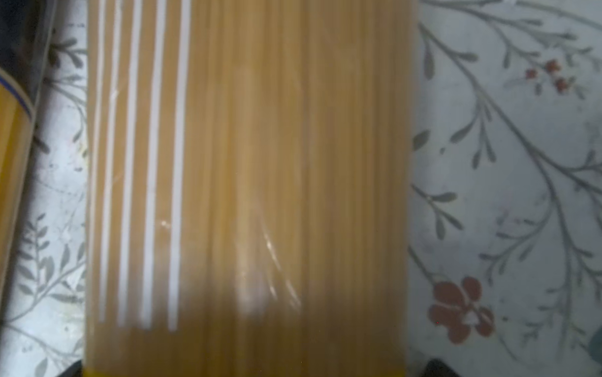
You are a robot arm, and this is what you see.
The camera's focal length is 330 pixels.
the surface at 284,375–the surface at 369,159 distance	5 cm
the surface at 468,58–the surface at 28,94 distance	12 cm
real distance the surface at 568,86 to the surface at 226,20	10 cm
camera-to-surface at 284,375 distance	7 cm
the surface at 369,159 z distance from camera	7 cm
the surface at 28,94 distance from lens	8 cm
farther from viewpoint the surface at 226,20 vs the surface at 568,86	The surface at 568,86
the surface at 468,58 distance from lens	10 cm
